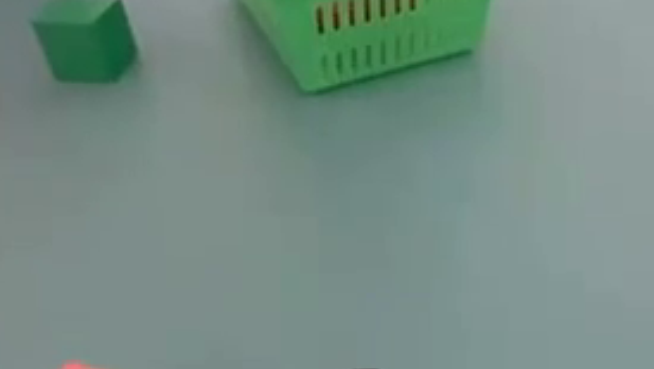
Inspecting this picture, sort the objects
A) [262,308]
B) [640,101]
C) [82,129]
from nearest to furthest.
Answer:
[262,308], [640,101], [82,129]

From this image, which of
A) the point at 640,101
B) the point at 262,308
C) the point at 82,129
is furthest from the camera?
the point at 82,129

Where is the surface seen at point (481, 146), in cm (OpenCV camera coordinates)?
(6.3, -1.6, 31.2)

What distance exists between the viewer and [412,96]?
1.135 ft

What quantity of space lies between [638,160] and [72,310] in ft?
0.696

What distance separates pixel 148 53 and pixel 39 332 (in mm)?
175

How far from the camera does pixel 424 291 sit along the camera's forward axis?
254mm

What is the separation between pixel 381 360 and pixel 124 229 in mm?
115

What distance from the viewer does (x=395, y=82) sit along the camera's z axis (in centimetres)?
35.8

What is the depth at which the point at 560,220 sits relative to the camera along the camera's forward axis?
0.272 meters

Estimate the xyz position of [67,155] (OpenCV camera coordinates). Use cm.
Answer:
(-10.2, -1.0, 33.9)

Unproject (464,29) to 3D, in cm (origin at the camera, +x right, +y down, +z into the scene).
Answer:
(6.4, -7.0, 35.6)

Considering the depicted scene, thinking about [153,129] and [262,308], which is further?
[153,129]

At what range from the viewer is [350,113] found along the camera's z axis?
0.341 metres

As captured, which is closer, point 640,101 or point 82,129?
point 640,101

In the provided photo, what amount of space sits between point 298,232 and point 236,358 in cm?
5.9

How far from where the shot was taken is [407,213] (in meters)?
0.286

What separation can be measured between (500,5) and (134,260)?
23.0 centimetres

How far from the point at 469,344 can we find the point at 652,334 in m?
0.058

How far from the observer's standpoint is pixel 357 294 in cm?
25.7

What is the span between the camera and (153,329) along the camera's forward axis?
257 mm

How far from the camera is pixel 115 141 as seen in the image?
0.344 metres
